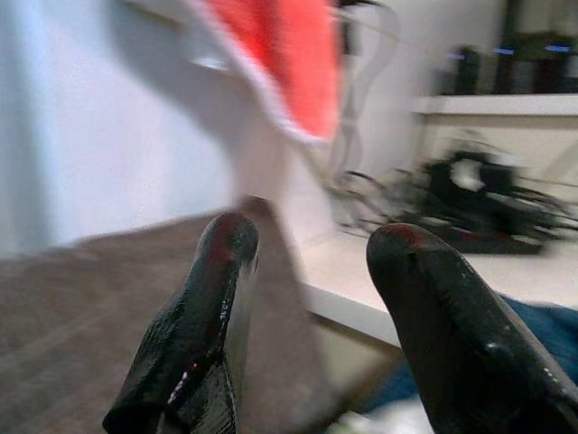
Point to the red cloth. Not visible? Then just say n/a.
(281, 54)
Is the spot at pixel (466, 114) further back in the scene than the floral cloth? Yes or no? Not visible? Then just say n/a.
n/a
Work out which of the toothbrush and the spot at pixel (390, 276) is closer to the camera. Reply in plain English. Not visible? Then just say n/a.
n/a
